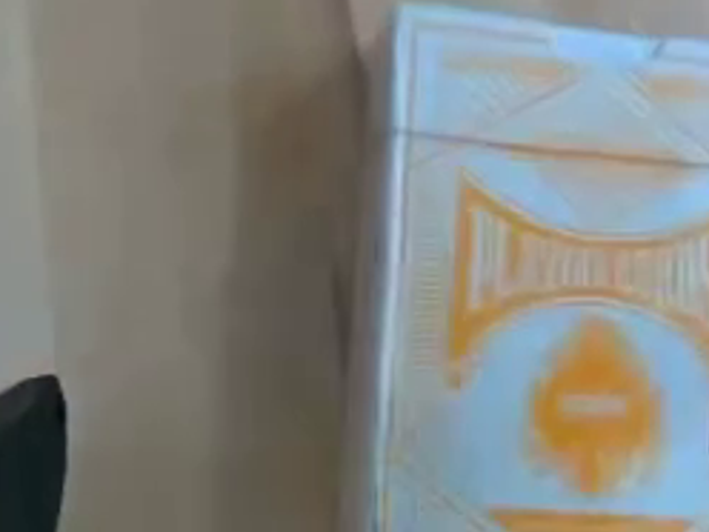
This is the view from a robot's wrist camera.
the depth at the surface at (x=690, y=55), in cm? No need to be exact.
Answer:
I'd say 15 centimetres.
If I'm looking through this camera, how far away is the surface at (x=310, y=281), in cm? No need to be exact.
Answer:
That's 16 centimetres.
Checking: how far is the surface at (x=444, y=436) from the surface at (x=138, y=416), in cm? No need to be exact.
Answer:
It's about 5 centimetres.
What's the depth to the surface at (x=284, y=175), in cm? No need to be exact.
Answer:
16 centimetres, roughly.
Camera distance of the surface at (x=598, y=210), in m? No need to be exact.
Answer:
0.14 metres, roughly.
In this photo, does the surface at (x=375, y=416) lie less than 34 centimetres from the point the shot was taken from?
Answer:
Yes.
